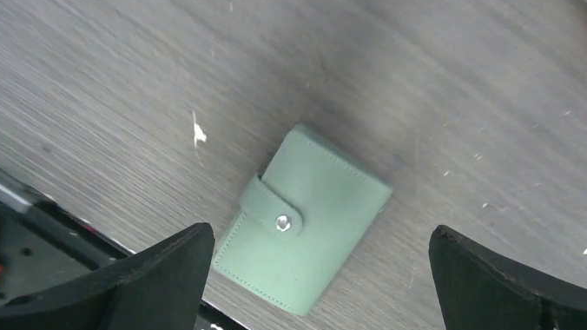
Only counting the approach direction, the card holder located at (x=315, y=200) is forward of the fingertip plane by 2.4 in.
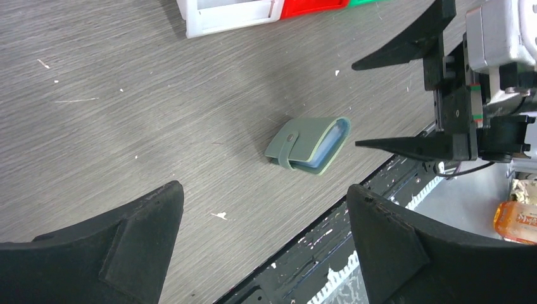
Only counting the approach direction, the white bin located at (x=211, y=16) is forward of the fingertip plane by 8.4 in.
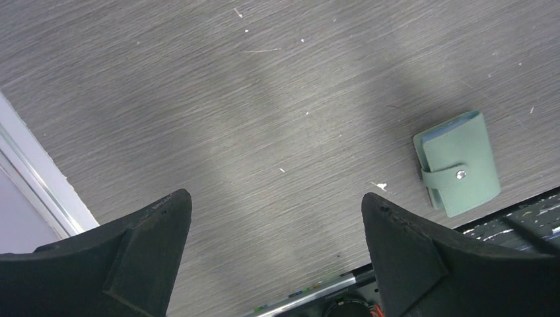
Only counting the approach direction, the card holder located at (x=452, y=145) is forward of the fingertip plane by 5.0 in.
